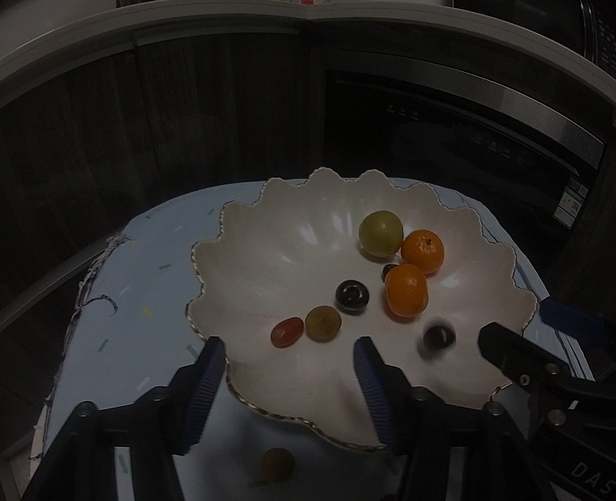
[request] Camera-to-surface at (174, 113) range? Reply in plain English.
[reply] 389 mm, roughly.
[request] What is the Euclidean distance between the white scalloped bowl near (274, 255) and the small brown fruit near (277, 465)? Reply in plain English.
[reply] The distance is about 192 mm.
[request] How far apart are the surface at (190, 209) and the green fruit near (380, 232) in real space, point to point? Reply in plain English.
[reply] About 266 mm.
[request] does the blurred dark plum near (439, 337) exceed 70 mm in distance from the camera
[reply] Yes.
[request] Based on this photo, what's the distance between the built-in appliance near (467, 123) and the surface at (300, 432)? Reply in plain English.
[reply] Straight line: 515 mm.
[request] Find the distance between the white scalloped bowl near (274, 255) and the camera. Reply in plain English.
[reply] That's 269 mm.
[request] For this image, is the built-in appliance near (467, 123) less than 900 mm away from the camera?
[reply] Yes.
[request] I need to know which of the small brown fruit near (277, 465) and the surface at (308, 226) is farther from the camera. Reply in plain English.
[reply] That's the surface at (308, 226).
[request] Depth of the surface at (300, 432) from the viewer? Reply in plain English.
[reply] Maybe 155 mm.
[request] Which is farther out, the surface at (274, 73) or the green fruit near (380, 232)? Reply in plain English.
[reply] Probably the surface at (274, 73).
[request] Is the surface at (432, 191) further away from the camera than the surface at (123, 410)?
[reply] Yes.
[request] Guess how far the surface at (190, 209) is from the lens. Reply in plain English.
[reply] Roughly 363 mm from the viewpoint.
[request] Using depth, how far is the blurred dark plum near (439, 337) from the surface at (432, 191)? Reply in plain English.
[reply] Somewhere around 175 mm.
